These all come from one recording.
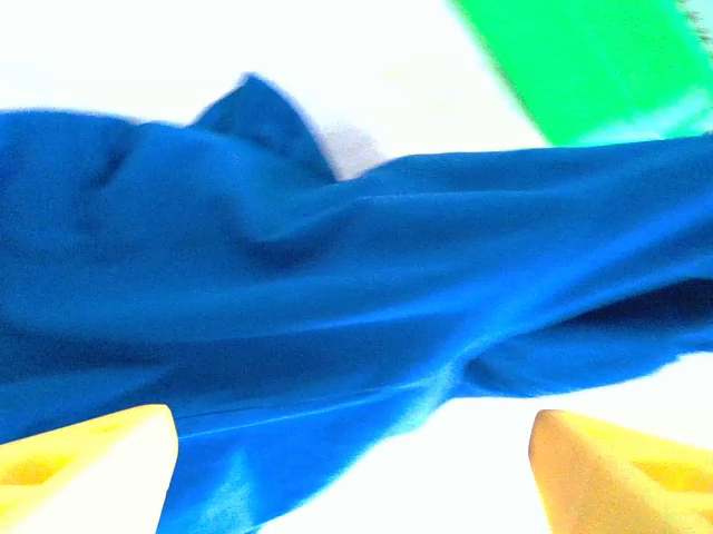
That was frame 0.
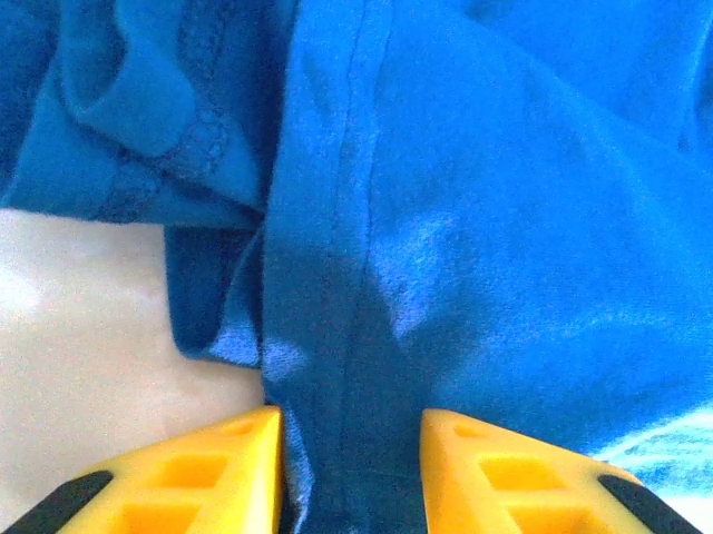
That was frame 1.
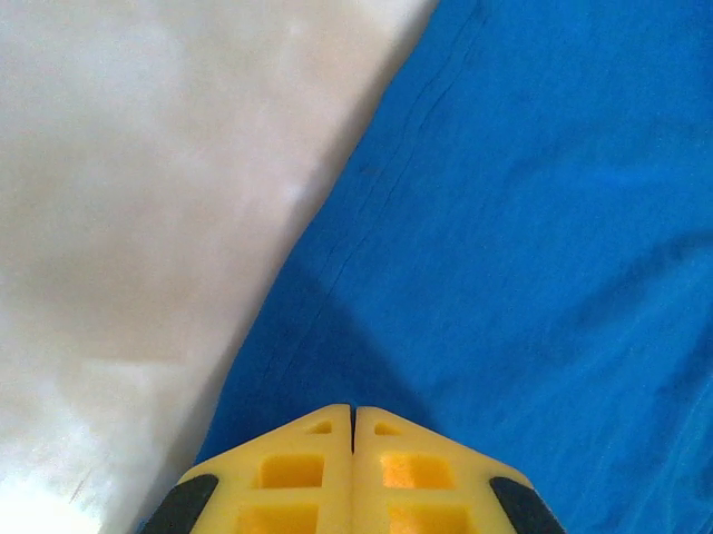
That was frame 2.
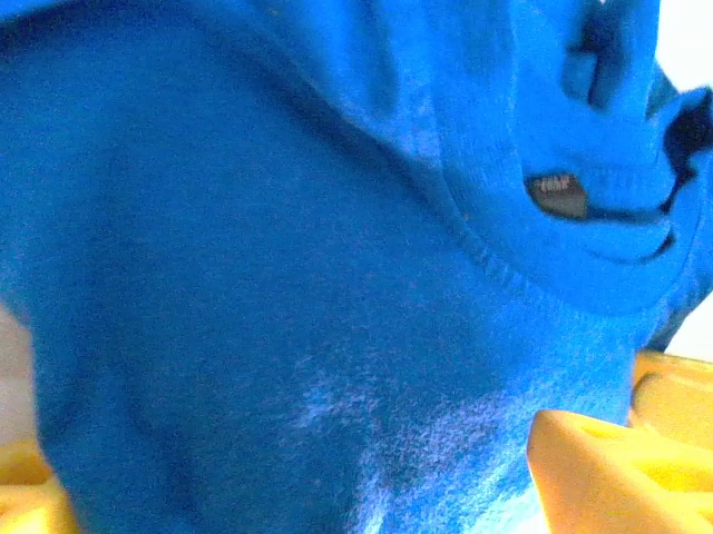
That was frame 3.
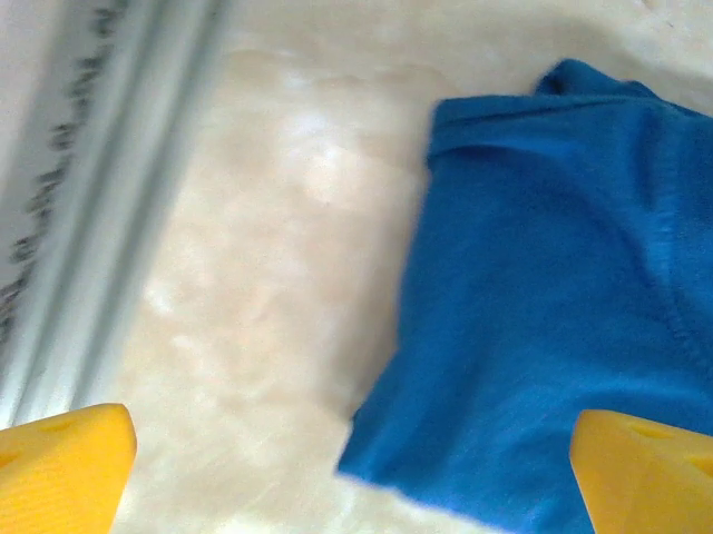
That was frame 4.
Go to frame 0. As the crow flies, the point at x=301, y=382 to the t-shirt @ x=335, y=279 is 4.5 centimeters.
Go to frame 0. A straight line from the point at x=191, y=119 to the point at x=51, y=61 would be 8.4 centimeters long.
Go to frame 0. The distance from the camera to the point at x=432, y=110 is 40.9 centimeters.
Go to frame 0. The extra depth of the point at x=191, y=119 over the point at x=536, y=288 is 14.1 centimeters.
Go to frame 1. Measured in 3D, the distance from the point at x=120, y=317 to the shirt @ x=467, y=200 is 7.2 centimeters.
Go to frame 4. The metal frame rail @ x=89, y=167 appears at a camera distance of 18.3 centimeters.
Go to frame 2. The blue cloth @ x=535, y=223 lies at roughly 17.8 centimeters from the camera.
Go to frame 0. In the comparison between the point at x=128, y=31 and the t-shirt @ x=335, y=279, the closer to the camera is the t-shirt @ x=335, y=279.
